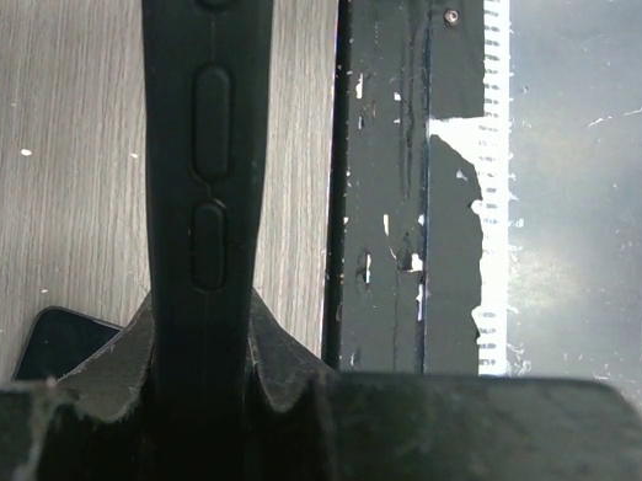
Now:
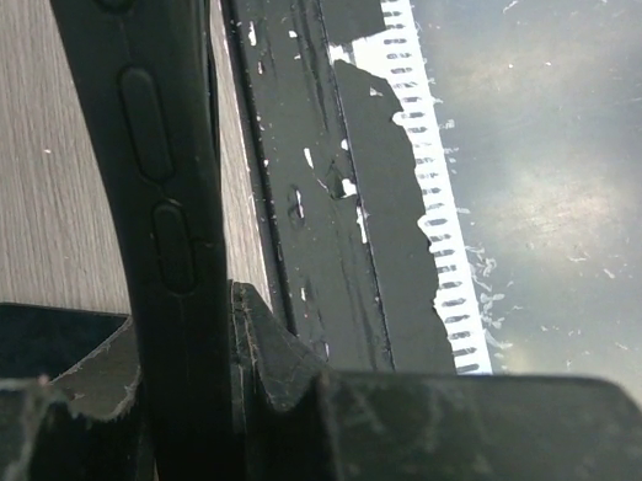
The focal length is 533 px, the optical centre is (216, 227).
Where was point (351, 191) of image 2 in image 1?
[417, 267]
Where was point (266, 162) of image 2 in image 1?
[345, 220]
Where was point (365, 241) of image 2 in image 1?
[420, 320]
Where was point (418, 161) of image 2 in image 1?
[485, 253]
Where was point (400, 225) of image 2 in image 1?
[455, 311]
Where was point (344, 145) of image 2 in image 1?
[421, 220]
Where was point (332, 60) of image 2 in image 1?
[429, 134]
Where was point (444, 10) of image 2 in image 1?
[538, 110]
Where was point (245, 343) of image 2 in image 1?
on the gripper
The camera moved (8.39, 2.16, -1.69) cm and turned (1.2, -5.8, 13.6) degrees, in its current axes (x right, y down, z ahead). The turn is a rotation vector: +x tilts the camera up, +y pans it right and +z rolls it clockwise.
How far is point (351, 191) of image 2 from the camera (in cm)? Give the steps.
Match in image 1: (417, 267)
Lens distortion: small
Corrected for the turn = (417, 267) rotated by (-1.2, 5.8, -13.6) degrees = (486, 223)
Disparity in x = 486 - 351 = 135 px
Pixels from centre = 486 - 216 = 270 px
Depth = (focal length × move right - pixels from centre × move ahead) / disparity = (533 × 8.39 - 270 × (-1.69)) / 135 = (4471.87 - (-456.3)) / 135 = 4928.17 / 135 = 36.5 cm
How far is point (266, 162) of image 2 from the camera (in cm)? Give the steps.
Match in image 1: (345, 220)
Lens distortion: small
Corrected for the turn = (345, 220) rotated by (-1.2, 5.8, -13.6) degrees = (399, 193)
Disparity in x = 399 - 266 = 133 px
Pixels from centre = 399 - 216 = 183 px
Depth = (focal length × move right - pixels from centre × move ahead) / disparity = (533 × 8.39 - 183 × (-1.69)) / 133 = (4471.87 - (-309.27)) / 133 = 4781.14 / 133 = 35.9 cm
